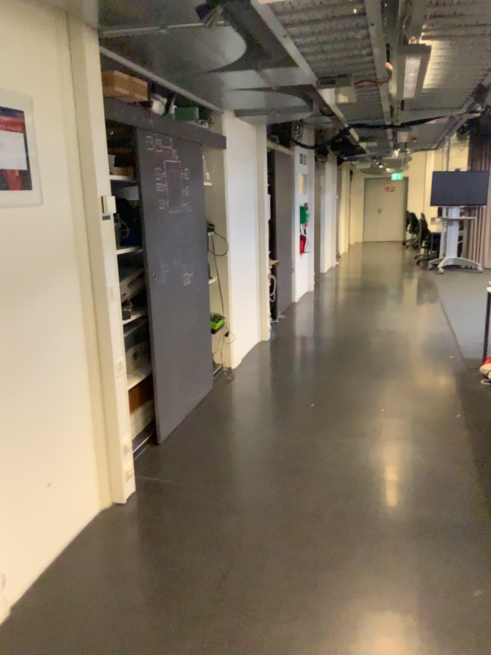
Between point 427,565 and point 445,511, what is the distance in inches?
17.1

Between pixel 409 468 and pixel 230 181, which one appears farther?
pixel 230 181

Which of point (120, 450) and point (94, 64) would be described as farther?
point (120, 450)

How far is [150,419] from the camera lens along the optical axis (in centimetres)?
355

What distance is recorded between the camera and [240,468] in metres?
3.10

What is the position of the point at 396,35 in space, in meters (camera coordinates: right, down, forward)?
(0.63, -1.21, 2.27)

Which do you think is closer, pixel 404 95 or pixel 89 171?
pixel 89 171

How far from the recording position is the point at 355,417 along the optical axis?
148 inches

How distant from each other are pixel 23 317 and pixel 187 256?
1.79 metres

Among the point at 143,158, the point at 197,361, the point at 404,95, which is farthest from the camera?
the point at 197,361

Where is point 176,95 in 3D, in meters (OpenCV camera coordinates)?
(-0.44, -1.46, 3.43)

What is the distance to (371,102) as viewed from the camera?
3.58 meters

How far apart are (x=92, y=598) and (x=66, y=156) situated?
181 centimetres

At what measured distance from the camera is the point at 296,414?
3.83 meters

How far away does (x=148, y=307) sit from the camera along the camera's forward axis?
10.6ft

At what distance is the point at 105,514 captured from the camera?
267cm

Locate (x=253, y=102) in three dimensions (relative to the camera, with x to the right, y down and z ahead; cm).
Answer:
(5, -158, 385)

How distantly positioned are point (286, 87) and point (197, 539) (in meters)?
2.70

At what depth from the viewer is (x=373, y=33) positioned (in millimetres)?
2199

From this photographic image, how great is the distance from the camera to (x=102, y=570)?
2.26m

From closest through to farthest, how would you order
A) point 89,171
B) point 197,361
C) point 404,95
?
point 89,171 → point 404,95 → point 197,361

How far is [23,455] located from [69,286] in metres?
0.74

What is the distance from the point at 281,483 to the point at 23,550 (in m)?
1.32
